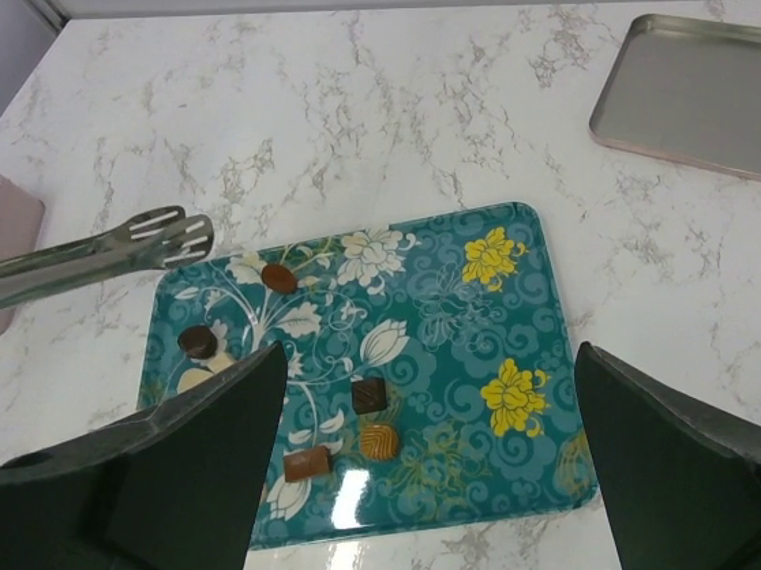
> What distance is the chocolate at x=368, y=392 from the robot's fingertips?
29.4 cm
> Estimate the left/right move needed to align the gripper with the dark round at x=198, y=341.
20.7 cm to the left
> How far do the arm's fingertips sit from the teal tray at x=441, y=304?
32.0 cm
> How far past the fingertips, in the pointing direction, is the dark round at x=198, y=341?
19.0 cm
